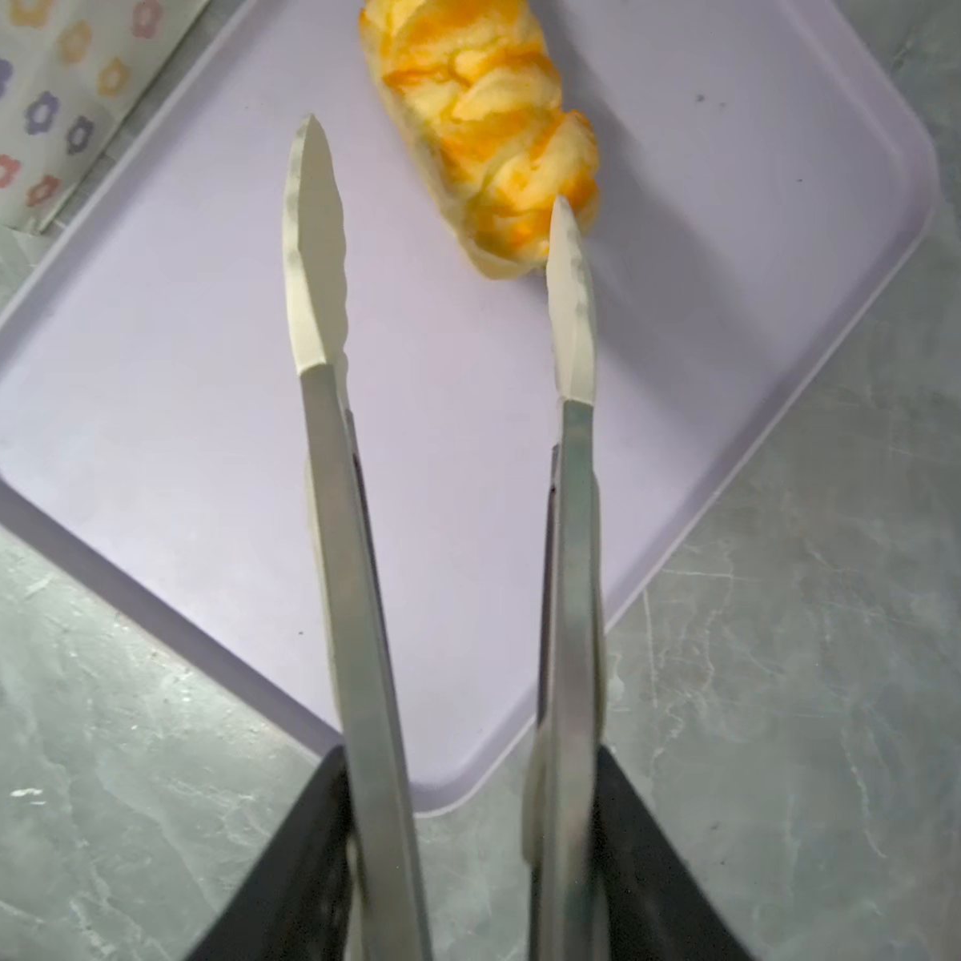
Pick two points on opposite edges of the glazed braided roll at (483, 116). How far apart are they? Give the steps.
Physical size ≈ 5.7 cm
Endpoints: (411, 153), (560, 78)
Size in the image = √((560 - 411)² + (153 - 78)²) = 167 px
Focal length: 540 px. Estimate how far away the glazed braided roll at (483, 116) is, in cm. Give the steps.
Depth = focal length · physical size / size in the image = 540 · 5.7 / 167 = 18.4 cm
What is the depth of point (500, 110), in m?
0.18
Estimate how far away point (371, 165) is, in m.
0.22
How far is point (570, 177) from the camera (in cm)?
19.2
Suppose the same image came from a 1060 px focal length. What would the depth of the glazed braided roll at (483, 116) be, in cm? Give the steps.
Depth = focal length · physical size / size in the image = 1060 · 5.7 / 167 = 36.2 cm
